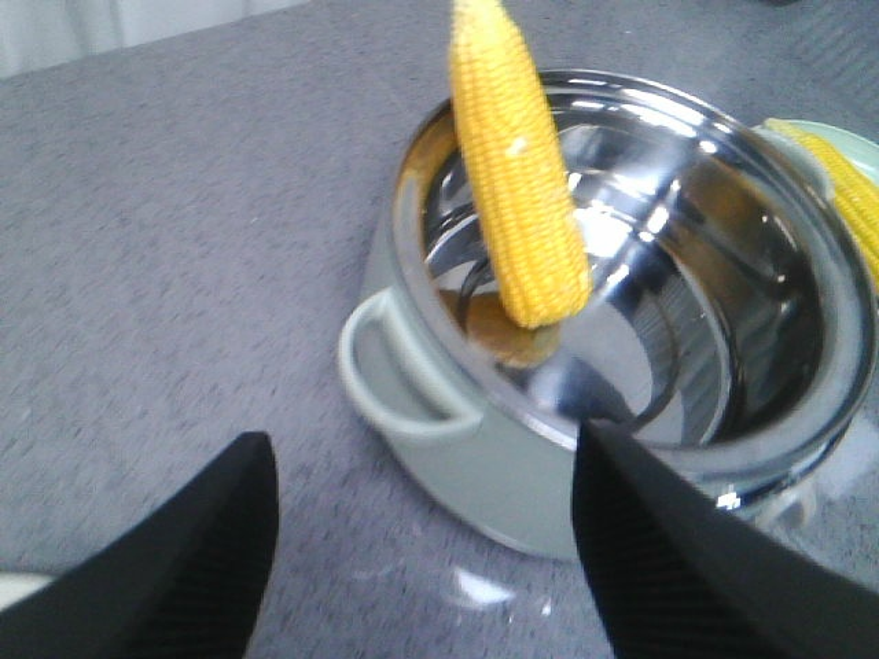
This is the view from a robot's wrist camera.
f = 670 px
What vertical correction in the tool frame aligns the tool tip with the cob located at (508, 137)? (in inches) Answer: Up by 0.9 inches.
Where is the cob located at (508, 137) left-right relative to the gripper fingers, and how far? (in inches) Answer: Right by 1.8 inches.
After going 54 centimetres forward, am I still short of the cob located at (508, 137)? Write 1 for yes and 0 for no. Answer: 0
